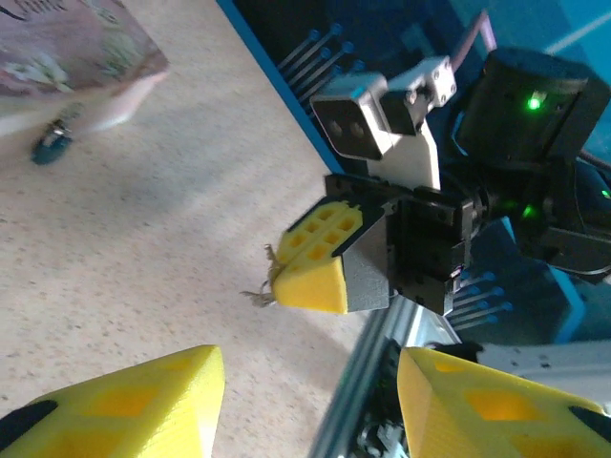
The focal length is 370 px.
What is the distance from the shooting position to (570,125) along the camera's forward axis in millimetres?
220

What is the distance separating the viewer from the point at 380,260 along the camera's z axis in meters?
0.201

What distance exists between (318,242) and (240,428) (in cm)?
24.0

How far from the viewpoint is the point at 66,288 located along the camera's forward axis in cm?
28.6

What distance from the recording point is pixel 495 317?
2.386 ft

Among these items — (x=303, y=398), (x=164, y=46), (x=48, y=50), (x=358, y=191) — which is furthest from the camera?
(x=164, y=46)

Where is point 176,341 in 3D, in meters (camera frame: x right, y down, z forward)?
(-0.117, 0.102, 0.335)

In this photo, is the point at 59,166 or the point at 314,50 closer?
the point at 59,166

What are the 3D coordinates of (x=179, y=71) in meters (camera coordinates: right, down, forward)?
(-0.169, -0.210, 0.492)

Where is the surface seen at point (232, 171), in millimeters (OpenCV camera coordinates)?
(-96, -75, 487)

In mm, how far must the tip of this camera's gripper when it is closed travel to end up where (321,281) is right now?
95

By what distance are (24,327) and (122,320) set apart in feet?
0.223

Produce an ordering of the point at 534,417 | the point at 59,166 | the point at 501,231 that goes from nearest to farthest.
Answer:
the point at 534,417 → the point at 59,166 → the point at 501,231

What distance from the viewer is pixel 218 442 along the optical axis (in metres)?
0.324

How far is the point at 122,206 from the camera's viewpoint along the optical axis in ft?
1.153

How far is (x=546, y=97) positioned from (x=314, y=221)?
14.8cm

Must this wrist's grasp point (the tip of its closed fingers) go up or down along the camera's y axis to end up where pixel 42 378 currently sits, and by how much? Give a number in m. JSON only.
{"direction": "down", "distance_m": 0.069}

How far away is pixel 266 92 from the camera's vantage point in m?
0.639

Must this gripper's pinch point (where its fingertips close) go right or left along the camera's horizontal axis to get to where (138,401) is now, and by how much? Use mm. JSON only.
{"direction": "left", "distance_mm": 33}

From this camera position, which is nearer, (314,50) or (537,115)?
(537,115)

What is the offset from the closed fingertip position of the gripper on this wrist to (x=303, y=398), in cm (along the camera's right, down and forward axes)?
(-0.4, 15.7, 32.3)

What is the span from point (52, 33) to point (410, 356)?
1.085ft

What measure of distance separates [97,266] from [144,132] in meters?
0.168

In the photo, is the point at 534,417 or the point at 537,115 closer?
the point at 534,417

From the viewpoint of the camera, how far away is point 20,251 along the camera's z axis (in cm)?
27.4

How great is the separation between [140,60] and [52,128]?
100mm

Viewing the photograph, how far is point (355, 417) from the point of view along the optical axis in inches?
18.14
